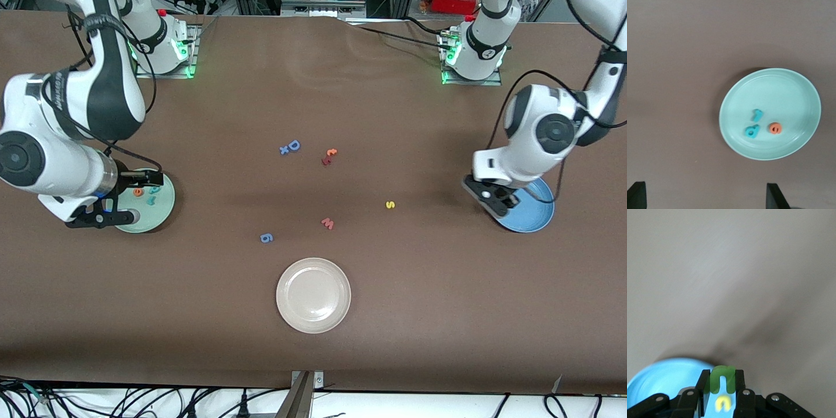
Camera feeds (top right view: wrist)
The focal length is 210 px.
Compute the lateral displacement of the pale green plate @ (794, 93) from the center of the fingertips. right 15.5 centimetres
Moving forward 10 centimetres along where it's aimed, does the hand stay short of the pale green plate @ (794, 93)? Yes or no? yes
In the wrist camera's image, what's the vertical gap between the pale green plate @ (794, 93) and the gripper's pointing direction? up 7.0 centimetres
